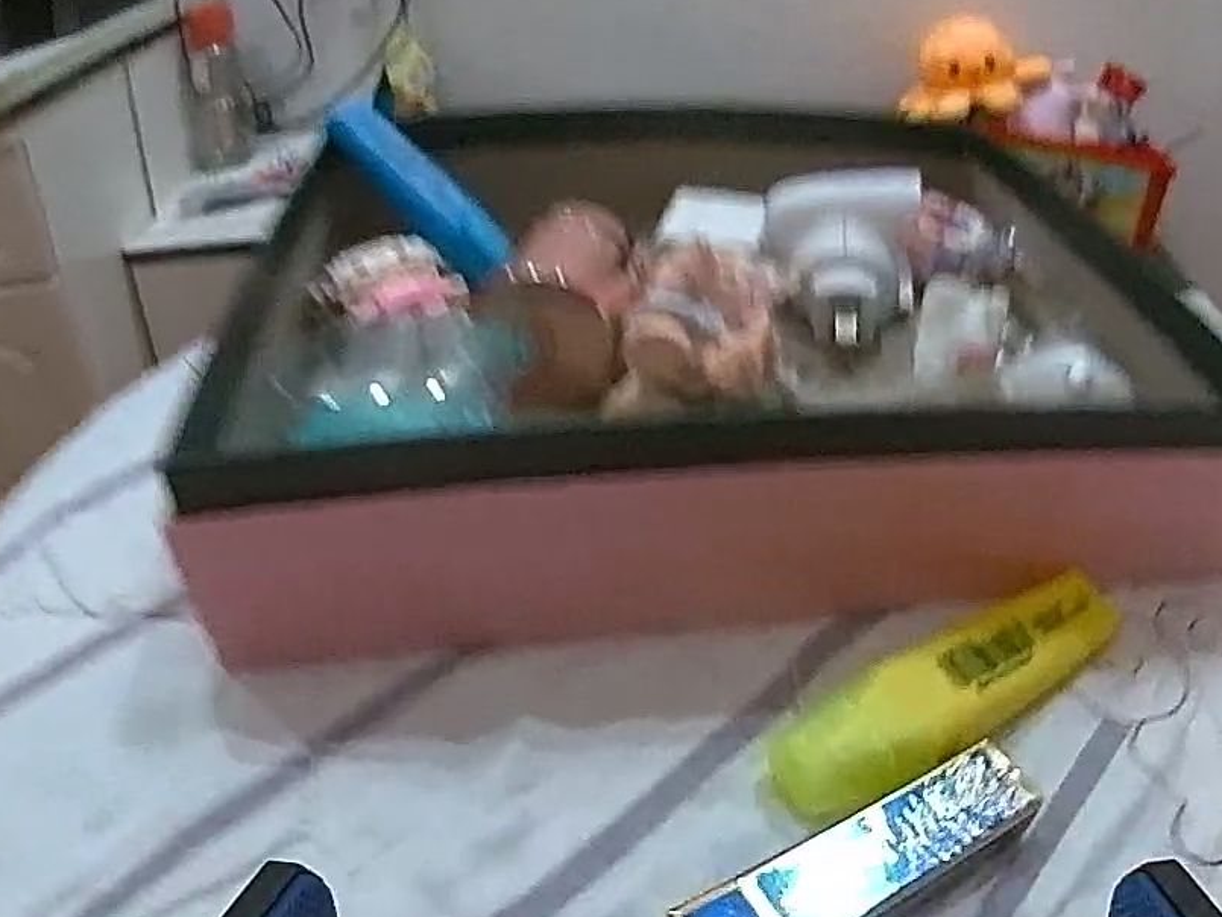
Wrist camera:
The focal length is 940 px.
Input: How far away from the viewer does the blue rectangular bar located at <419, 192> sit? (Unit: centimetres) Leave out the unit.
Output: 30.9
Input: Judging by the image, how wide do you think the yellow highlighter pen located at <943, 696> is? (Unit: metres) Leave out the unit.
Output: 0.026
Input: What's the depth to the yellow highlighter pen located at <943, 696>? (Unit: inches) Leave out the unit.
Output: 7.8
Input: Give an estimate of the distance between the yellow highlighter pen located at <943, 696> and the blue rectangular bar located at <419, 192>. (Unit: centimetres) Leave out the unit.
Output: 25.7
